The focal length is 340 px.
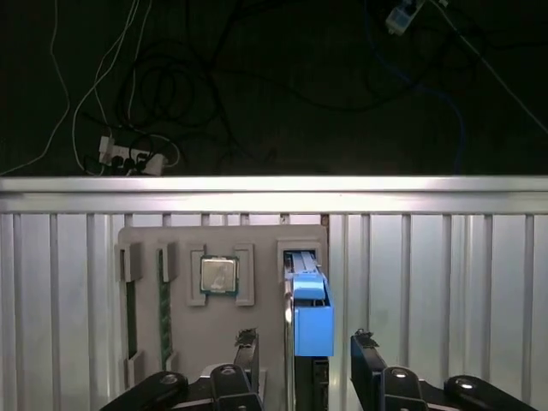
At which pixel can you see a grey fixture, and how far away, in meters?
[198,342], 0.335 meters

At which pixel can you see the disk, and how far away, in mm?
(312,318), 179 mm

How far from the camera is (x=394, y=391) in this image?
0.317ft

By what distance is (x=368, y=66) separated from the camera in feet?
3.735

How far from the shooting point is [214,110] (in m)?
1.166

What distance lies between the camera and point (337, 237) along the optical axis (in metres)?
0.335

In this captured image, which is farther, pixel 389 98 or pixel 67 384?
pixel 389 98

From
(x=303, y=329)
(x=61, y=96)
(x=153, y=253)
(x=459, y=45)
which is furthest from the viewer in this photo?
(x=61, y=96)

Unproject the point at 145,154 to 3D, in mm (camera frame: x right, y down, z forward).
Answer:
(-446, -190, 1169)

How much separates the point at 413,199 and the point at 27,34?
1.490m

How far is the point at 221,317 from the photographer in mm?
333

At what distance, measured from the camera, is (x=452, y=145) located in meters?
1.146

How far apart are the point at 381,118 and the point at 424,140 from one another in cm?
16.5

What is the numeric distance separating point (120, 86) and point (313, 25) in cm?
70.6

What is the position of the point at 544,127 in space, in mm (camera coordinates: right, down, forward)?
(919, -280, 1139)

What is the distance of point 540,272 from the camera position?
32.8 cm

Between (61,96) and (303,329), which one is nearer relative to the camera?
(303,329)

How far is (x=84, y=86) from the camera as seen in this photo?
119.9 centimetres

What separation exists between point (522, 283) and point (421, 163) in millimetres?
891
